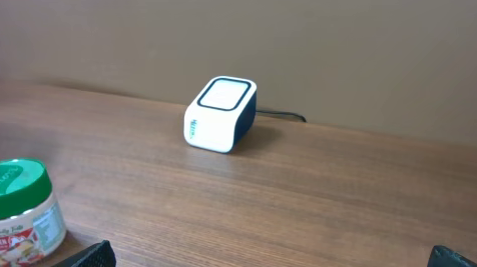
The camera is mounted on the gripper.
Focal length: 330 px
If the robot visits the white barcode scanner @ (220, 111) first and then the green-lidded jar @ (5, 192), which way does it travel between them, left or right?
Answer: left
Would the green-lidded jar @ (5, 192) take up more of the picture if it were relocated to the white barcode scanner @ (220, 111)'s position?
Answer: no
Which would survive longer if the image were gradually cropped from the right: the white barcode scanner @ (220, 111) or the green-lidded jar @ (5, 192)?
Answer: the green-lidded jar
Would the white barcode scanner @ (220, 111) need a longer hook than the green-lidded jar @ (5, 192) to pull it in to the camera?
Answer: yes
